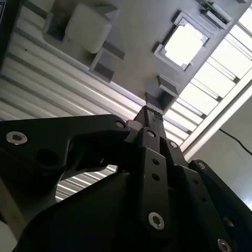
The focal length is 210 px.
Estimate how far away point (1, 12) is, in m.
0.261
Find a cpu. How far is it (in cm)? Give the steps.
Location: (185, 43)
Edge pixels: (172, 35), (196, 53)
Span in the image = sqrt((196 - 172)^2 + (53 - 35)^2) = 30 px
Actual span ≈ 4.3 cm
Depth = focal length * actual span / span in the image = 210 * 4.3 / 30 = 30.1 cm
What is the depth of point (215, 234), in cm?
6.6
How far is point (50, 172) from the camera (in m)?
0.065
